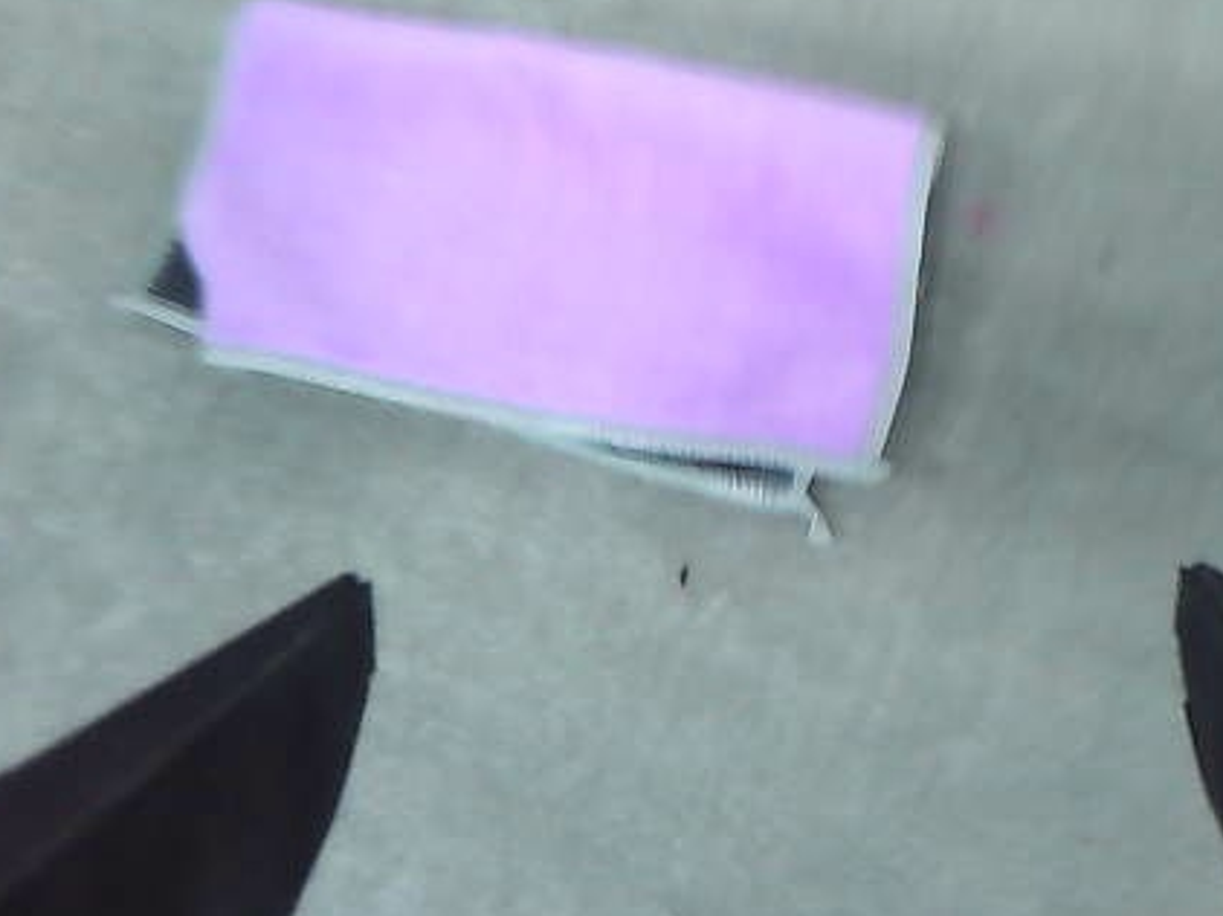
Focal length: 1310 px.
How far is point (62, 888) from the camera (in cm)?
7.7
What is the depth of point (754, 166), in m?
0.386
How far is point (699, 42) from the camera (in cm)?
41.5
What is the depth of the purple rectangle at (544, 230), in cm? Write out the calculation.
True span ≈ 22.7 cm
Endpoints: (206, 131), (914, 340)
Span in the image = √((914 - 206)² + (340 - 131)²) = 738 px
Distance = focal length × true span / span in the image = 1310 × 22.7 / 738 = 40.3 cm
